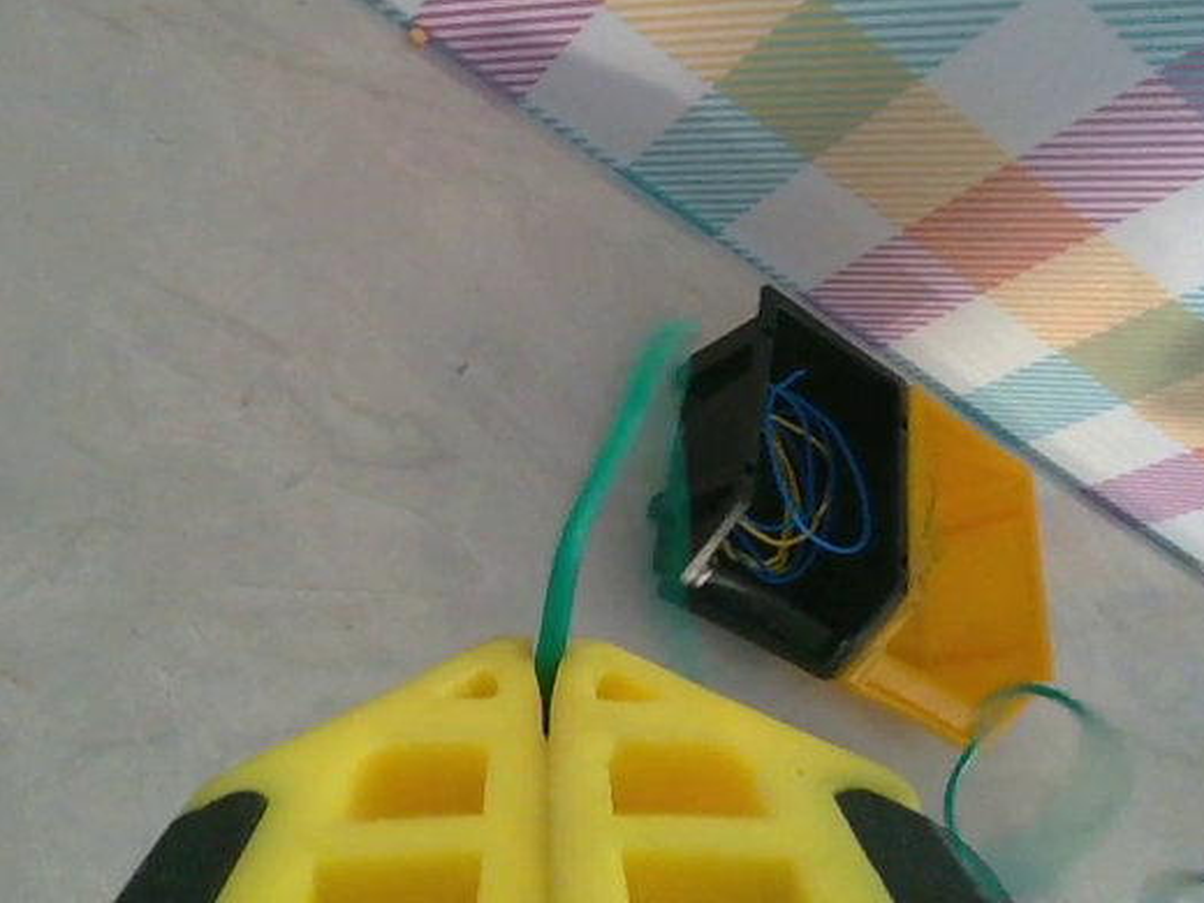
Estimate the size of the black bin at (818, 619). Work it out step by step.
Physical size ~ 18.7 cm
Opposite edges: (777, 653), (813, 319)
Apparent size = sqrt((813 - 777)**2 + (653 - 319)**2) = 336 px
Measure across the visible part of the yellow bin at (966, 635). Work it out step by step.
Physical size ~ 18.1 cm
Opposite edges: (932, 727), (1002, 451)
Apparent size = sqrt((1002 - 932)**2 + (727 - 451)**2) = 285 px
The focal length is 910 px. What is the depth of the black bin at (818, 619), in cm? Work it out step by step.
Distance = focal length * physical size / apparent size = 910 * 18.7 / 336 = 50.6 cm
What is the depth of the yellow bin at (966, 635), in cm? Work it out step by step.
Distance = focal length * physical size / apparent size = 910 * 18.1 / 285 = 57.8 cm
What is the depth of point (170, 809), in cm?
32.5
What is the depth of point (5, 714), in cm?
31.1
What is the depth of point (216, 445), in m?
0.39
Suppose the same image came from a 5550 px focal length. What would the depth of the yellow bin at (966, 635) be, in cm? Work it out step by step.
Distance = focal length * physical size / apparent size = 5550 * 18.1 / 285 = 352.5 cm
